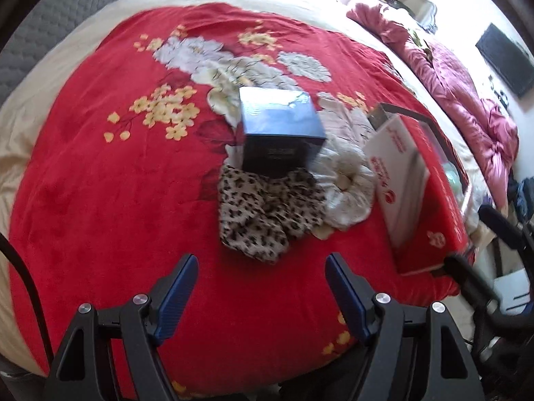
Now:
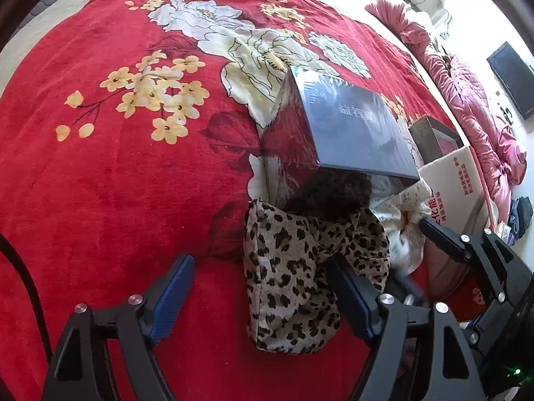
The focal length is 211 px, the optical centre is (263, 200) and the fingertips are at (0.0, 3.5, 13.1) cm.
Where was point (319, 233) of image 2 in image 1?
[267, 184]
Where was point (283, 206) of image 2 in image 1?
[242, 168]
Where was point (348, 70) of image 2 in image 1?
[308, 78]
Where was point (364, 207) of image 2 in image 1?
[301, 167]
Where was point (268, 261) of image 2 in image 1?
[229, 192]
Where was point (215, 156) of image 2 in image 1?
[203, 146]
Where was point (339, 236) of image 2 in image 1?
[279, 184]
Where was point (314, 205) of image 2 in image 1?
[264, 168]
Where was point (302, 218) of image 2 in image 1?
[253, 174]
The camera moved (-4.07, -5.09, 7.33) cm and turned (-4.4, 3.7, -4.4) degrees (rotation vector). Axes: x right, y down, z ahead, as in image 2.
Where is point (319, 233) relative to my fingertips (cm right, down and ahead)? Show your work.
Same point in image 1: (267, 184)
Lens distortion: small
Corrected for the turn = (267, 184) rotated by (4.4, -3.7, 4.4) degrees = (255, 167)
Shift in y = 167 - 233 = -66 px
Pixels from centre = 167 - 200 = -33 px
Depth = (focal length * move down - pixels from centre * move ahead) / shift = (211 * (-5.09) - (-33) * 7.33) / (-66) = (-1073.99 - (-241.89)) / (-66) = -832.1 / (-66) = 12.6 cm
Right of the camera ~ 3.5 cm
Down from the camera ~ 2.1 cm
Offset = (right, down, depth) - fingertips = (3.5, 2.1, 12.6) - (0.0, 3.5, 13.1) = (3.5, -1.4, -0.5) cm
Between the fingers? maybe
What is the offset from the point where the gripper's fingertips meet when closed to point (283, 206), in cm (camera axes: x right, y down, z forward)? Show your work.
Same point in image 1: (242, 168)
Lens distortion: small
Corrected for the turn = (242, 168) rotated by (4.4, -3.7, 4.4) degrees = (231, 149)
Shift in y = 149 - 206 = -57 px
Pixels from centre = 149 - 200 = -51 px
Depth = (focal length * move down - pixels from centre * move ahead) / shift = (211 * (-5.09) - (-51) * 7.33) / (-57) = (-1073.99 - (-373.83)) / (-57) = -700.16 / (-57) = 12.3 cm
Right of the camera = (x - centre x) * depth / focal length = (283 - 263) * 12.3 / 211 = 1.2 cm
Down from the camera = (y - centre y) * depth / focal length = (206 - 200) * 12.3 / 211 = 0.3 cm
Offset = (right, down, depth) - fingertips = (1.2, 0.3, 12.3) - (0.0, 3.5, 13.1) = (1.2, -3.2, -0.8) cm
Between the fingers? no
